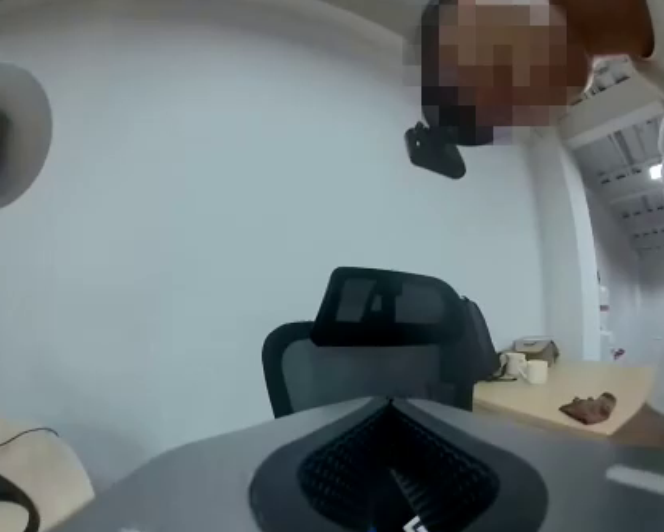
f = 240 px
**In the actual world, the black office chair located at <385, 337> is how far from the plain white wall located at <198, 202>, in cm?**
They're about 73.8 centimetres apart.

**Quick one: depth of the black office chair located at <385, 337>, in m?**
It's roughly 0.517 metres from the lens.

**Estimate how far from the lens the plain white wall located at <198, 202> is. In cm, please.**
I'd estimate 79.5 centimetres.

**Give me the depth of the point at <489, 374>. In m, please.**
I'd say 0.797 metres.

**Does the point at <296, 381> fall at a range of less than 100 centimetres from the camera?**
yes

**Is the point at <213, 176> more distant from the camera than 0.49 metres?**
yes

